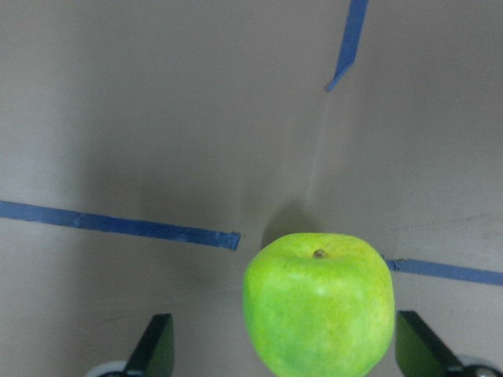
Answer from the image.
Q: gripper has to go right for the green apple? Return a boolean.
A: True
